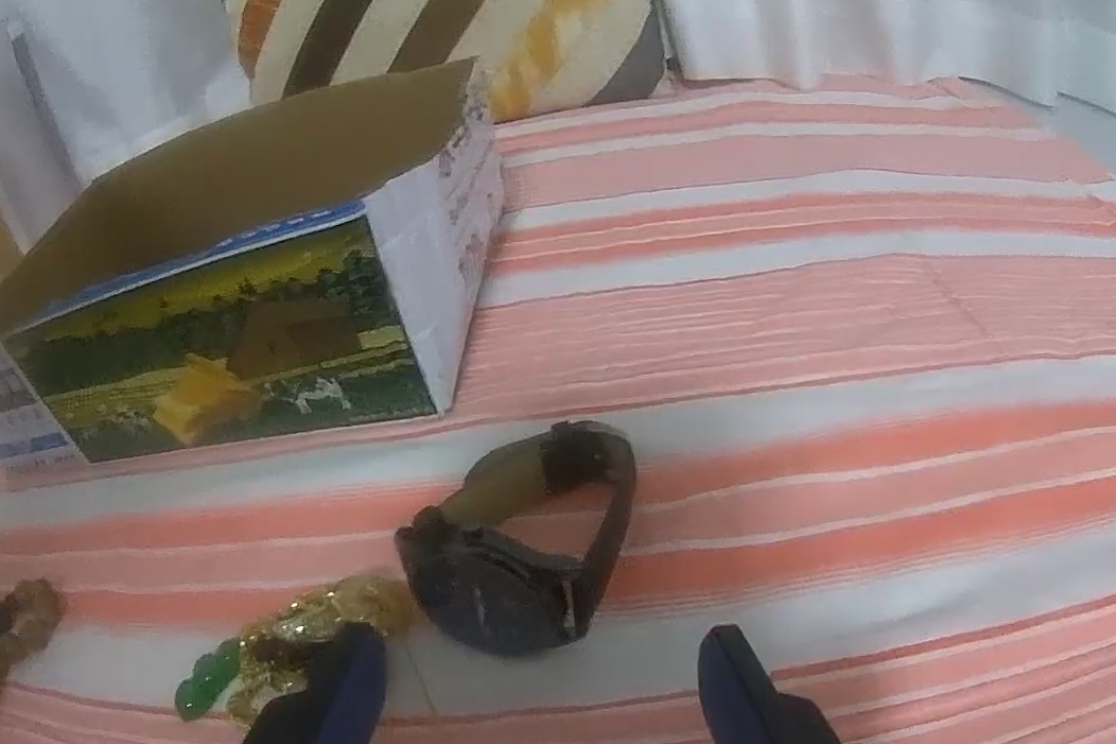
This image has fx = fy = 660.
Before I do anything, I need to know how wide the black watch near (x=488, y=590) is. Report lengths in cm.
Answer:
I'd estimate 5.9 cm.
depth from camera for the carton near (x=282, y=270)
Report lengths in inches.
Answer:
The camera is 7.3 in from the carton near (x=282, y=270).
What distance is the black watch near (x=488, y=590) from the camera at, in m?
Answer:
Depth: 0.146 m.
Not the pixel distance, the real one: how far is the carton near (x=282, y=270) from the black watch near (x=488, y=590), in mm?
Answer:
Close to 117 mm.
